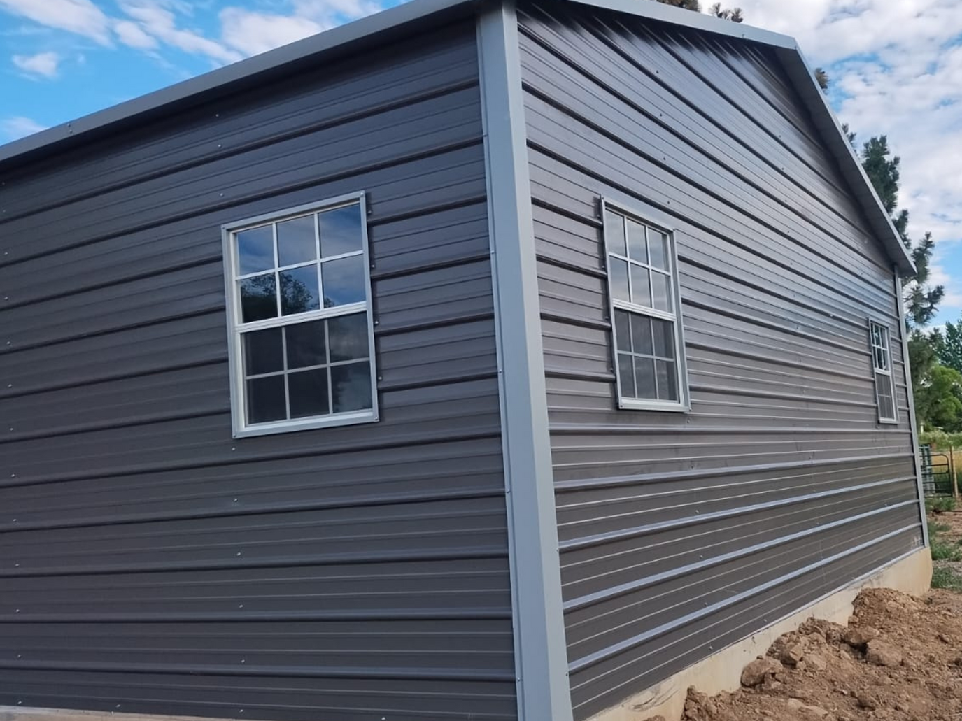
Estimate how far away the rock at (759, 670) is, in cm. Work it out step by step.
Edges: (740, 684), (781, 664)
True span ≈ 32.4 cm
Apparent span = √((781 − 740)² + (684 − 664)²) = 46 px
Focal length ≈ 930 px
Depth = focal length × true span / apparent span = 930 × 32.4 / 46 = 655.0 cm
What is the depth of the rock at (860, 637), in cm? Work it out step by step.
Edges: (842, 636), (878, 636)
True span ≈ 30.7 cm
Apparent span = 878 − 842 = 36 px
Depth = focal length × true span / apparent span = 930 × 30.7 / 36 = 793.1 cm
